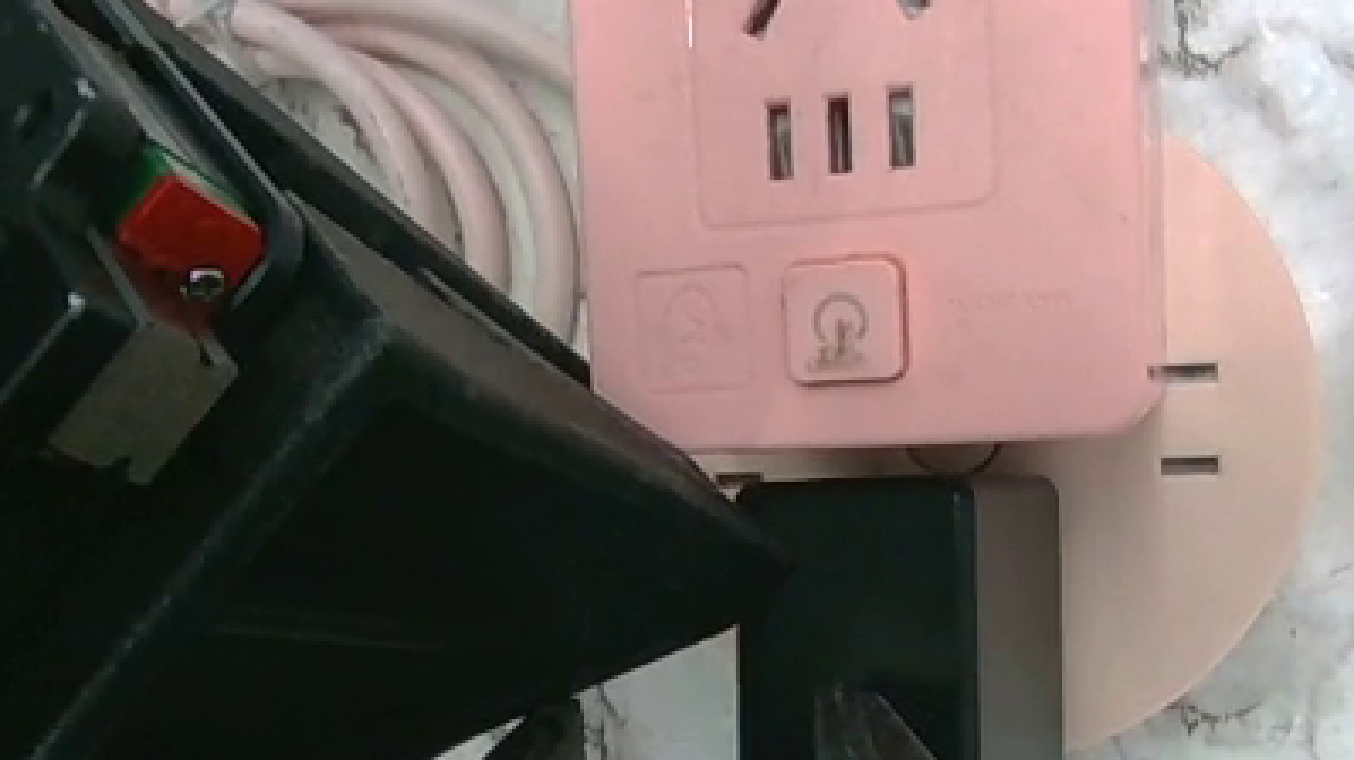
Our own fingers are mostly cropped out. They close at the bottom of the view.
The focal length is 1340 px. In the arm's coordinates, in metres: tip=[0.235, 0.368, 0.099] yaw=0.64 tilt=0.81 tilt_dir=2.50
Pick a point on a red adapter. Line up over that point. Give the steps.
Red adapter: at (870, 144)
Going straight down, the gripper lands at: (747, 702)
Error right in the image ≈ 0.020 m
Error up in the image ≈ 0.061 m
Image right, in the arm's axes = (cos(yaw), sin(yaw)) = (cos(0.64), sin(0.64)) = (0.802, 0.597)
Image up, in the arm's axes = (-sin(yaw), cos(yaw)) = (-0.597, 0.802)
Move = error right × image right + error up × image up = 0.020 × (0.802, 0.597) + 0.061 × (-0.597, 0.802) = (-0.020, 0.061) m
Target = tip + move = (0.235, 0.368) + (-0.020, 0.061) = (0.215, 0.429) m
Length of the move = √((-0.020)² + 0.061²) = 0.064 m
Lined up already (within 0.02 m)? 0.064 ≥ 0.02, so no
